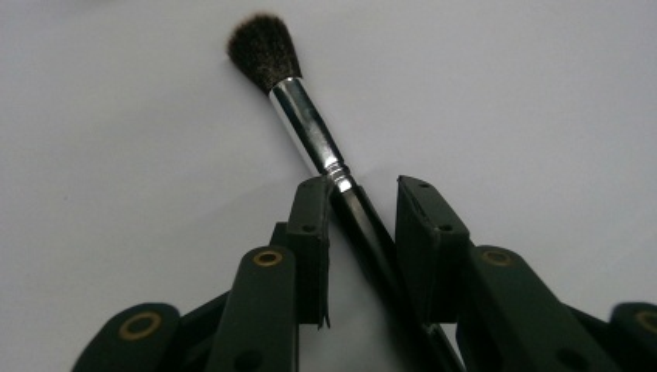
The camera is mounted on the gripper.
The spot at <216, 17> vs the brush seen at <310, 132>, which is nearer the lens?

the brush seen at <310, 132>

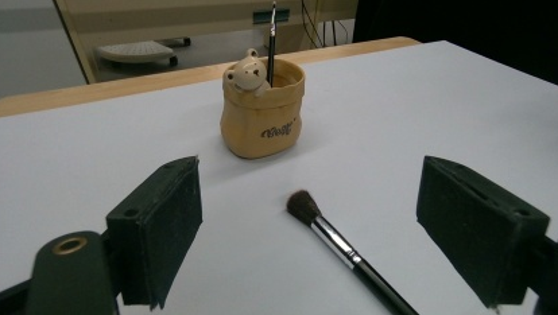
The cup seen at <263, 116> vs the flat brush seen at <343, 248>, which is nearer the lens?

the flat brush

